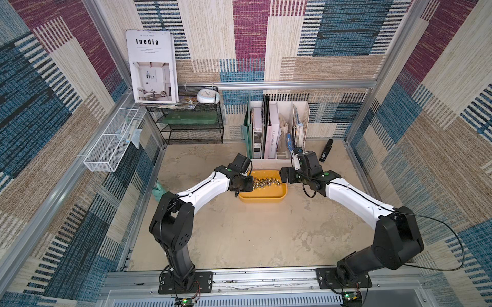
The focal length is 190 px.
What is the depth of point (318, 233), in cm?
87.0
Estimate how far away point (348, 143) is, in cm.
127.2
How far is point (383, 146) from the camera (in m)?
0.958
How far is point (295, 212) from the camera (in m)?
0.930
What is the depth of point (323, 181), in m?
0.606
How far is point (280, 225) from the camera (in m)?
0.900
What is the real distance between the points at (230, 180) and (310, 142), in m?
0.758
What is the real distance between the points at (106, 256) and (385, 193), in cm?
126.6
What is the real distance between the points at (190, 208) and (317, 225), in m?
0.647
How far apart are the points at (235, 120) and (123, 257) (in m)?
0.868
